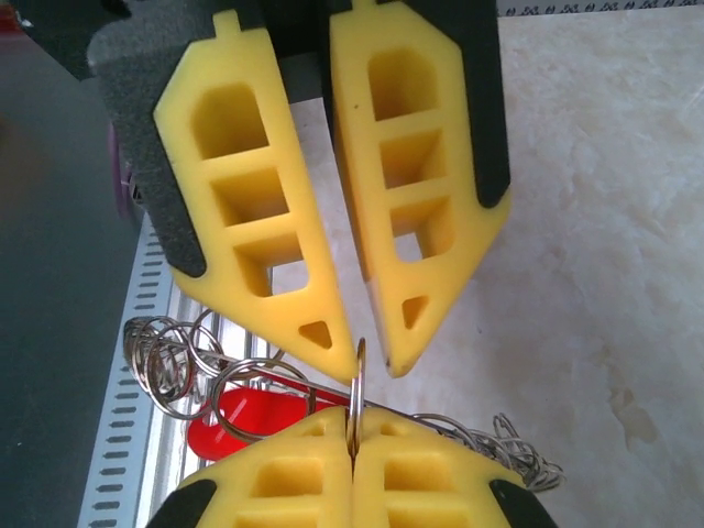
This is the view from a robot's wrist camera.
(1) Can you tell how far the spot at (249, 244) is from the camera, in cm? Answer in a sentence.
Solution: The camera is separated from the spot at (249, 244) by 7.2 cm.
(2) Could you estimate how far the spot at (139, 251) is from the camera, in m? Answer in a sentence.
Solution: The estimated depth of the spot at (139, 251) from the camera is 0.405 m.
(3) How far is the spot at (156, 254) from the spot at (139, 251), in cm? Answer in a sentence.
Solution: Measured point to point, the spot at (156, 254) and the spot at (139, 251) are 1.8 cm apart.
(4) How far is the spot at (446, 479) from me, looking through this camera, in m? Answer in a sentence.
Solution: The estimated depth of the spot at (446, 479) from the camera is 0.069 m.
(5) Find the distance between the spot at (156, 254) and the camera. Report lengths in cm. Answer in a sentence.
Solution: The spot at (156, 254) is at a depth of 40.4 cm.
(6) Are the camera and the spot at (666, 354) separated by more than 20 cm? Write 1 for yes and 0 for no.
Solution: 1
